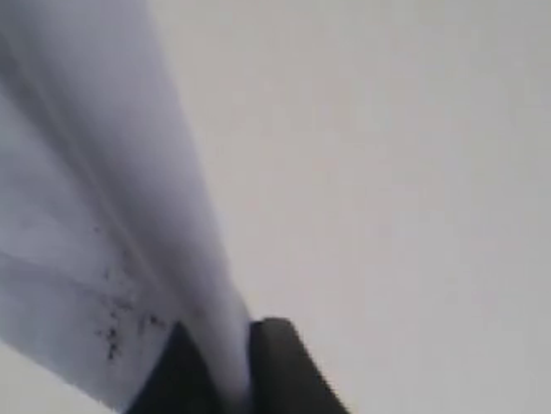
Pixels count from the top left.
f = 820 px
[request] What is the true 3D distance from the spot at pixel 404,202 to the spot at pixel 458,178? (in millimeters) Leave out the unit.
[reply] 24
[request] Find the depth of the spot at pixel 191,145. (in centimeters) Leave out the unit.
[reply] 27.5
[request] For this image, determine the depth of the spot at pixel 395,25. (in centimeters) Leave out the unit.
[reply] 29.3
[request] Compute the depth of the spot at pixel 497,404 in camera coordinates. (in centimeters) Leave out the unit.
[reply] 33.2
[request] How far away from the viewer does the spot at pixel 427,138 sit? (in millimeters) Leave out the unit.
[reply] 304
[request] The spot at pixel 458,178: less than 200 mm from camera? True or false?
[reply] false
